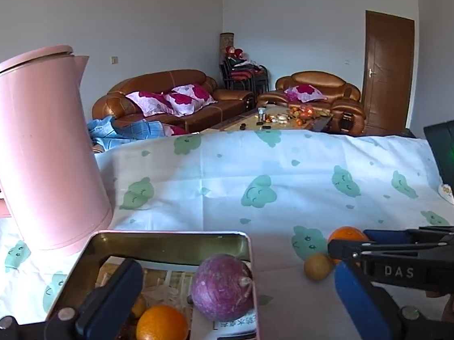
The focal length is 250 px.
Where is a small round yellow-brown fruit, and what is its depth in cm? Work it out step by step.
Position in the image: (317, 265)
Opposite edges: (307, 277), (328, 256)
Size in the image = sqrt((328 - 307)^2 + (277 - 256)^2) = 30 px
Real size: about 2.7 cm
Depth = focal length * real size / size in the image = 250 * 2.7 / 30 = 22.5 cm
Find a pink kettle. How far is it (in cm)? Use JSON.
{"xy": [43, 132], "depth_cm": 18.2}
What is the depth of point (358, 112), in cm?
292.9
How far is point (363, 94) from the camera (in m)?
3.577
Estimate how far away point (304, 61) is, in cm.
368.5
